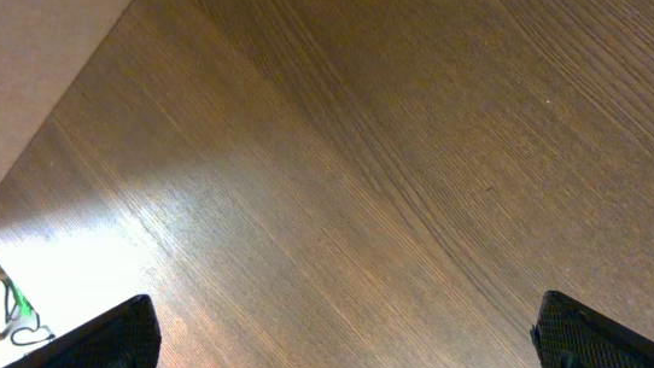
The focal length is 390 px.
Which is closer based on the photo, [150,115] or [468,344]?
[468,344]

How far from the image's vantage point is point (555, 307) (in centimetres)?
8.5

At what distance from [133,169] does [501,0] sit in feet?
1.234

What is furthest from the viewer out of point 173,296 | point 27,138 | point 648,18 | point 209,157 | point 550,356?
point 27,138

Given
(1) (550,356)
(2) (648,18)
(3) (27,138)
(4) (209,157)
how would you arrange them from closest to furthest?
(1) (550,356)
(2) (648,18)
(4) (209,157)
(3) (27,138)

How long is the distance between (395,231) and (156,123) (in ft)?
0.842

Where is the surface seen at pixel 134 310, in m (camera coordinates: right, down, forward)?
(-0.042, 0.028, 0.089)

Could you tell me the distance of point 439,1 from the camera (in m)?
0.309

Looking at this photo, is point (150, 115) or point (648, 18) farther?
point (150, 115)

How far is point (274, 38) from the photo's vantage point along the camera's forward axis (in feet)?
1.160

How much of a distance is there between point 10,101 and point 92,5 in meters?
0.122

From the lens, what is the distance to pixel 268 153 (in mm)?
365

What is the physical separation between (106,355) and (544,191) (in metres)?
0.308

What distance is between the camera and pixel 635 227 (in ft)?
0.925

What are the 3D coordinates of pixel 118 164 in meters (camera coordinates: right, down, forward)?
(-0.214, -0.020, 0.415)

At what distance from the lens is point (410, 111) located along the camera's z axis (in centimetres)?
32.4

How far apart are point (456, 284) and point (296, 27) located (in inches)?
10.35

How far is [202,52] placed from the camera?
1.233 ft

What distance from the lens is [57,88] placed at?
1.350ft

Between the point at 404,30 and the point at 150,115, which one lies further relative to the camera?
the point at 150,115

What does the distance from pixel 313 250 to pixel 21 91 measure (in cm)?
31.4

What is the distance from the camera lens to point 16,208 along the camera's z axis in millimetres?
461

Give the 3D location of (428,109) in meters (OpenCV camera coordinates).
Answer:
(0.085, -0.062, 0.320)
